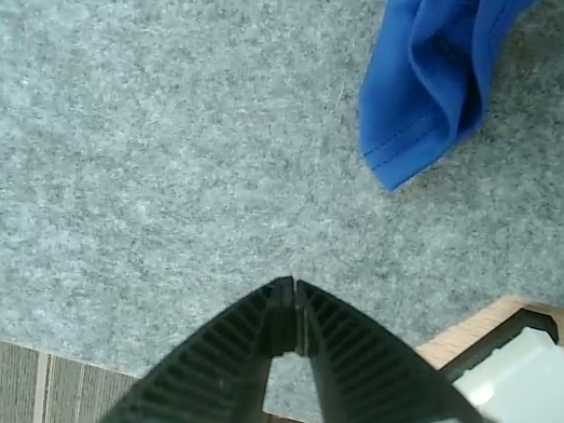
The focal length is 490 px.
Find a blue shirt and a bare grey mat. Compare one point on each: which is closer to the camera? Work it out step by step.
Blue shirt: at (444, 56), depth ≈ 15.4 cm
Bare grey mat: at (142, 109), depth ≈ 18.7 cm
Compare the depths: 15.4 < 18.7
Answer: blue shirt
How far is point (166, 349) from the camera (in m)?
0.222
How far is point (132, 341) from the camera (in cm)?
22.3
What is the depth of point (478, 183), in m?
0.186
